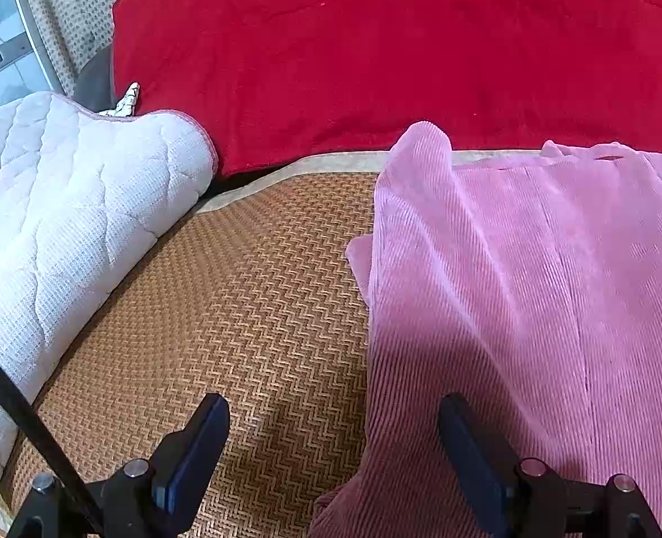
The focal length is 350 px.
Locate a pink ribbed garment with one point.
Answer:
(547, 326)

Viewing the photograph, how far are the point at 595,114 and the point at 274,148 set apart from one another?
0.446 m

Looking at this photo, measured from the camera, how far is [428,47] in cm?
36.0

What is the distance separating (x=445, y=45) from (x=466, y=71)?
0.043 metres

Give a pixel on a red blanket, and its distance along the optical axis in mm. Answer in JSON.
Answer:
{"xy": [418, 44], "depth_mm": 362}

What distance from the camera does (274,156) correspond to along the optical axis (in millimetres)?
452

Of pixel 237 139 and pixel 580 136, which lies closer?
pixel 580 136

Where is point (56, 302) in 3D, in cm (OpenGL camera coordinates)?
(-27.8, -2.5, -26.5)

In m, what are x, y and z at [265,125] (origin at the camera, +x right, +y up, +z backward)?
(-0.093, 0.206, -0.453)

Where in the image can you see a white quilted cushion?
[12, 236]

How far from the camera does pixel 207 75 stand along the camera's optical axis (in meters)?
0.456

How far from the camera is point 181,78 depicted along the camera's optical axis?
1.551 feet

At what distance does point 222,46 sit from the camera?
0.436m

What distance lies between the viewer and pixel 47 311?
0.255m

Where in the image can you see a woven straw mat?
(243, 315)

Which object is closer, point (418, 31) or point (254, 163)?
point (418, 31)

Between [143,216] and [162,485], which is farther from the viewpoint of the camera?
[143,216]

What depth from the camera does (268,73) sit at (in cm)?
43.1

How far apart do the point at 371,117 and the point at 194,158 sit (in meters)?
0.237

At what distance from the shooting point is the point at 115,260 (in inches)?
12.79

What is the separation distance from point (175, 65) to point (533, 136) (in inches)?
22.15
